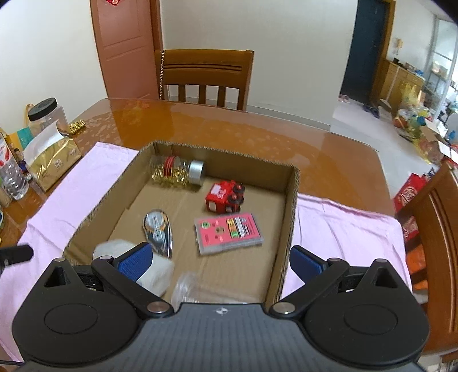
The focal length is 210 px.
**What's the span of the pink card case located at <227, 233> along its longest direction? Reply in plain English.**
around 8 cm

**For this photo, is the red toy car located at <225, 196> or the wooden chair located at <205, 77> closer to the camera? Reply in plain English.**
That would be the red toy car.

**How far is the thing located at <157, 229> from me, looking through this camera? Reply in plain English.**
Estimated at 28 cm.

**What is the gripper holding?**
Nothing

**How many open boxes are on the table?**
One

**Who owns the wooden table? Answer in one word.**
Unknown

